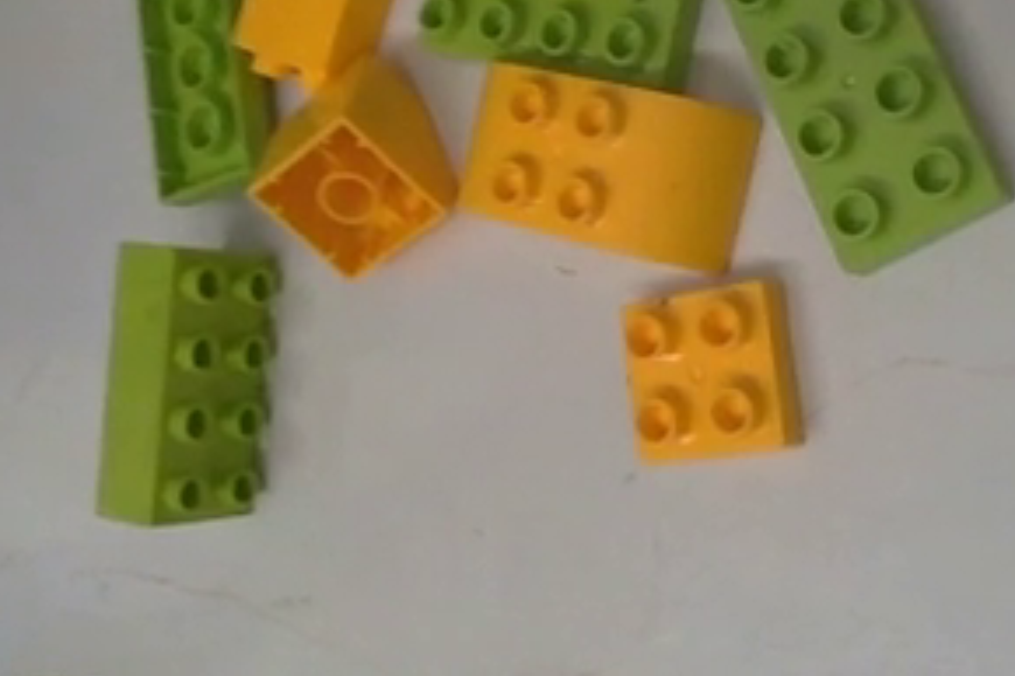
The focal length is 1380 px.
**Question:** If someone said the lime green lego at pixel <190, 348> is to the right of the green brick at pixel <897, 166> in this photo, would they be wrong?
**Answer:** yes

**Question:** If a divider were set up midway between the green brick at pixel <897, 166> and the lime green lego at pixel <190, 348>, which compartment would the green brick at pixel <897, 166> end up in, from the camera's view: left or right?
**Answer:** right

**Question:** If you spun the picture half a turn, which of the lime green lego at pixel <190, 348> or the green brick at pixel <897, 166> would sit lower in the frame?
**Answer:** the green brick

